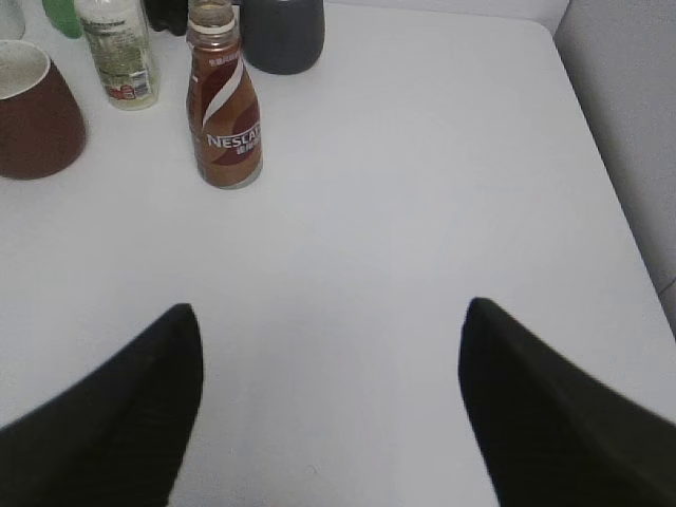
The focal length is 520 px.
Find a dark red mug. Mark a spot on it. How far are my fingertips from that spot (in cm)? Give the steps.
Where the fingertips would meet: pixel (335, 342), depth ≈ 12.1 cm
Dark red mug: pixel (40, 116), depth ≈ 39.4 cm
Forward = object depth − fingertip depth = 39.4 − 12.1 = 27.3 cm
Right of the fingertips ≈ -22.5 cm
Down from the fingertips ≈ -11.4 cm
Total distance = √(forward² + right² + down²) = √(27.3² + (-22.5)² + (-11.4)²) = 37.2 cm
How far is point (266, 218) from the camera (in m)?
0.43
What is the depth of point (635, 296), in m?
0.41
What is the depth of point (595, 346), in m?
0.38
